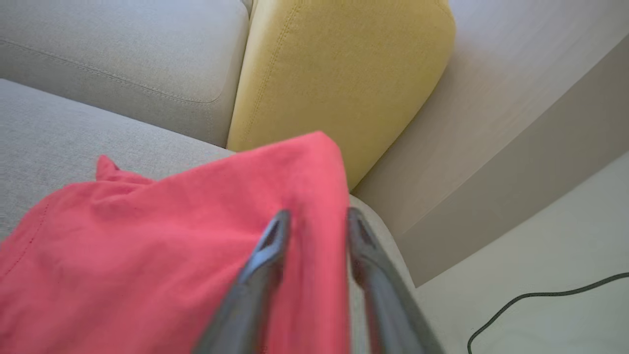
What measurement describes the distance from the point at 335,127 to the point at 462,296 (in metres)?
0.478

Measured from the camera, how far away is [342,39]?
1.130 feet

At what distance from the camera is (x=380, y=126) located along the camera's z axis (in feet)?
1.495

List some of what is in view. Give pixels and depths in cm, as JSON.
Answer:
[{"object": "garment", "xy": [148, 236], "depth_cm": 12.2}]

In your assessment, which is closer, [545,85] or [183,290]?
[183,290]

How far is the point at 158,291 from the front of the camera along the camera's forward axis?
0.106 meters

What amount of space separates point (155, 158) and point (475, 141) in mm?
431

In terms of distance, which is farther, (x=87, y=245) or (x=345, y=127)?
(x=345, y=127)

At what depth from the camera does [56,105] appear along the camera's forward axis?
250 mm

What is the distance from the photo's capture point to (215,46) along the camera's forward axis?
627 millimetres

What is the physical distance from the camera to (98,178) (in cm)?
18.4

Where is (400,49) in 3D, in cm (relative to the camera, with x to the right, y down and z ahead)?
(13.0, -22.4, 36.4)

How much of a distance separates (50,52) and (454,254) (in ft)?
2.717

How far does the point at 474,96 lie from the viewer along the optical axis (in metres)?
0.373

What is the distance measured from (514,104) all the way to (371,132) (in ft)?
0.709

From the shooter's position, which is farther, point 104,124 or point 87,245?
point 104,124

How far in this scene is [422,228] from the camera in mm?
445

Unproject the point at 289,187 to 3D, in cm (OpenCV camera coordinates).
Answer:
(-1.2, -0.4, 11.8)
